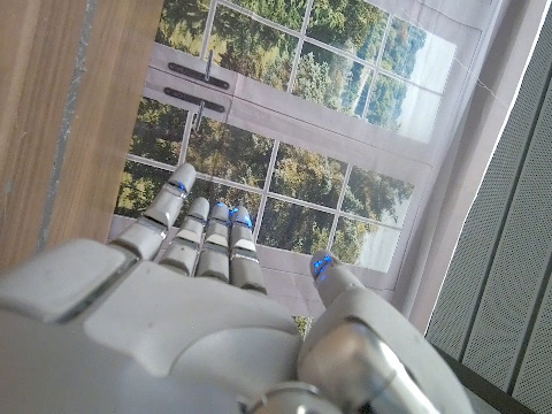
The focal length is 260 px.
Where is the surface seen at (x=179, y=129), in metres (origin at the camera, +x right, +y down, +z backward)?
(-0.202, -0.149, -0.526)

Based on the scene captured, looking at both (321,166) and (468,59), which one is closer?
(321,166)

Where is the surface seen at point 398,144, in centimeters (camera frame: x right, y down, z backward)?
(30.5, -14.5, -68.4)

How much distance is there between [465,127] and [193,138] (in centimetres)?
69.7

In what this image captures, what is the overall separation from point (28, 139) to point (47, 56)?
65mm

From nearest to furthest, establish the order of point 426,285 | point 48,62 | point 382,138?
point 48,62 < point 382,138 < point 426,285

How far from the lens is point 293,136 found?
60.4 centimetres

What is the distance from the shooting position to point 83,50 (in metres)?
0.249

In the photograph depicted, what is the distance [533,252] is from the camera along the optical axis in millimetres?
1130

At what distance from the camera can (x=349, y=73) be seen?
0.623m

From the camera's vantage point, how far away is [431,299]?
2.457 feet

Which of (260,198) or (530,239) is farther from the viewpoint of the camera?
(530,239)

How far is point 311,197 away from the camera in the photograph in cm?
63.5

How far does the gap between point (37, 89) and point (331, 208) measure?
0.573 metres

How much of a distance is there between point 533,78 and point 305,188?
134.3cm

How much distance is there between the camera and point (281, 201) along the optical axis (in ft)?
2.012

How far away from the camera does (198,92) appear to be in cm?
52.9

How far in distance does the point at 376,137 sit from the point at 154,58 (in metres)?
0.526

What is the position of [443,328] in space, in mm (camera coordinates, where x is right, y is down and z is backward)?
(834, 567, -1353)

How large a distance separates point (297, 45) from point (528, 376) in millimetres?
1391

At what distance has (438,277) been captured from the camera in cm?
74.3

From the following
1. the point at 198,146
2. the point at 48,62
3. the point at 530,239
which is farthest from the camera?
the point at 530,239
